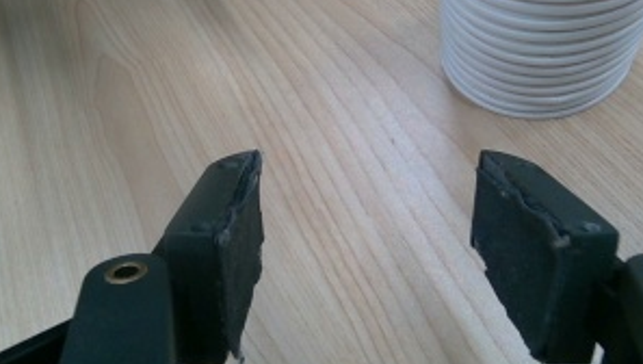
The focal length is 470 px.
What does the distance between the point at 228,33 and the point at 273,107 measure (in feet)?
0.186

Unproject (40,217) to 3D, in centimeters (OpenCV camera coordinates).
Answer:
(-12.7, 1.6, 21.4)

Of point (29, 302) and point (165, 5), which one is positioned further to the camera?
point (165, 5)

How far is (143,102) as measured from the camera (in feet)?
0.752

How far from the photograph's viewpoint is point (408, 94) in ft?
0.632

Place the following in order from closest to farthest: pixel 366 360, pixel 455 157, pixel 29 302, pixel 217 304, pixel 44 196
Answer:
1. pixel 217 304
2. pixel 366 360
3. pixel 455 157
4. pixel 29 302
5. pixel 44 196

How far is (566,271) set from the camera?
7.0 cm

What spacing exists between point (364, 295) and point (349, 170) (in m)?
0.049

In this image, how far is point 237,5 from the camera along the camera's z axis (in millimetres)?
243

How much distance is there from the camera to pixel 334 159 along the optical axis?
0.617ft

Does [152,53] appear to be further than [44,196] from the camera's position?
Yes

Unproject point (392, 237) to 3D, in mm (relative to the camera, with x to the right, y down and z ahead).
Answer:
(25, 19, 168)

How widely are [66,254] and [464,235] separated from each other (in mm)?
162

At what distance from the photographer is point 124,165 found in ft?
0.703

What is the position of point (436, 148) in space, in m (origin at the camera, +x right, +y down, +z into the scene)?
(0.044, -0.013, 0.179)

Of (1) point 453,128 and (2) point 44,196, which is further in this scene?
(2) point 44,196

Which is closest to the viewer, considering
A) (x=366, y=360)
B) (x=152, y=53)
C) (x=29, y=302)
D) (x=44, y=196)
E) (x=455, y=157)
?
(x=366, y=360)

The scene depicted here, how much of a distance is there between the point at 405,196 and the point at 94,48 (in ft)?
0.635

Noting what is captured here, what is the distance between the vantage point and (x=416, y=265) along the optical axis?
0.531ft

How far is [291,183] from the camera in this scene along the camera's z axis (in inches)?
7.42

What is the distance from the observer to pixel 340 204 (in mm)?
179

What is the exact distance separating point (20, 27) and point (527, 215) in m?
0.316
